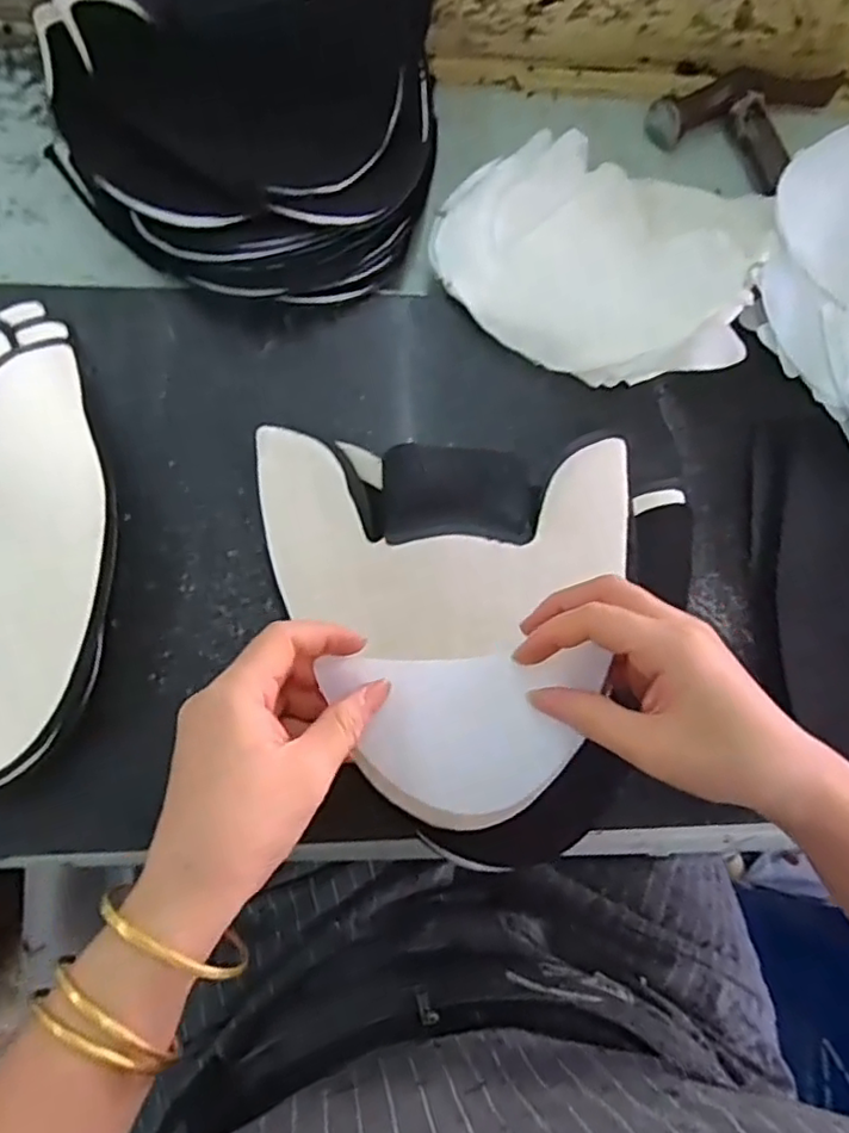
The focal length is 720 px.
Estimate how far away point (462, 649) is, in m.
0.343
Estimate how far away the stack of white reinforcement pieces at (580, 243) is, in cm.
42.0
